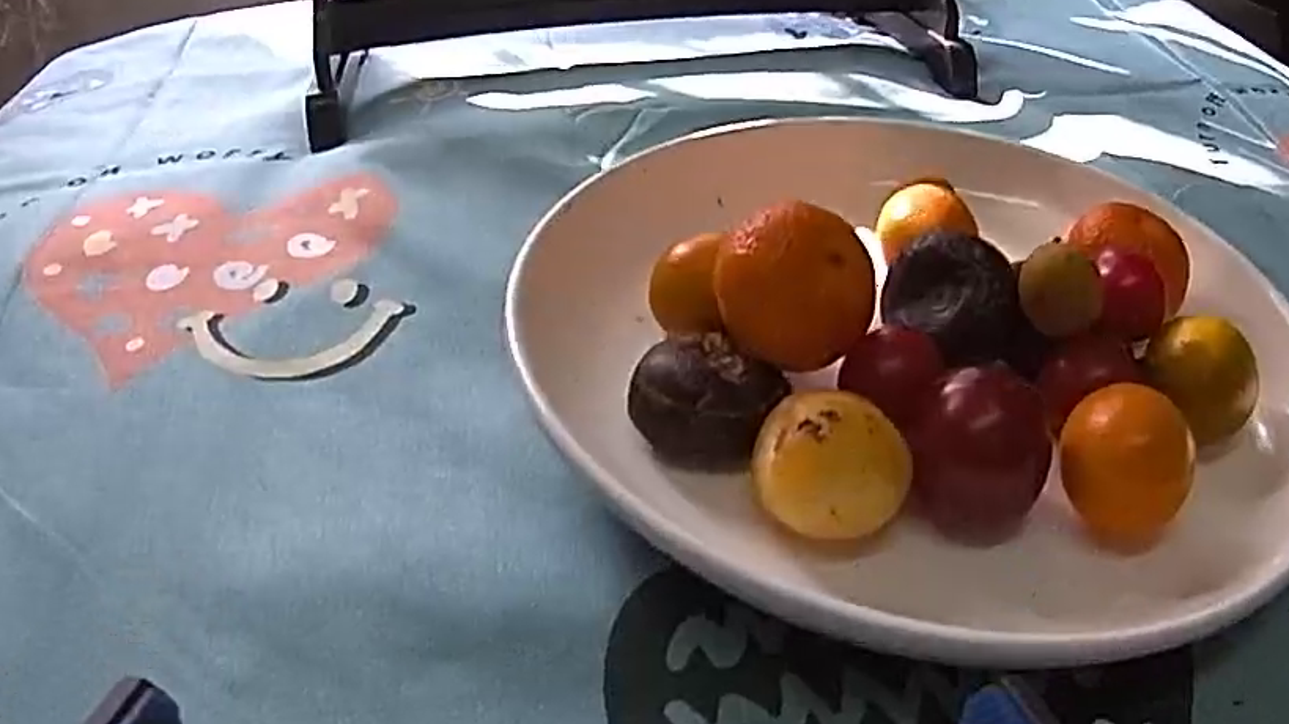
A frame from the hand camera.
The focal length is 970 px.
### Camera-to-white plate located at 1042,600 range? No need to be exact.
8 inches

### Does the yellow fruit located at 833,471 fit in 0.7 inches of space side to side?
nope

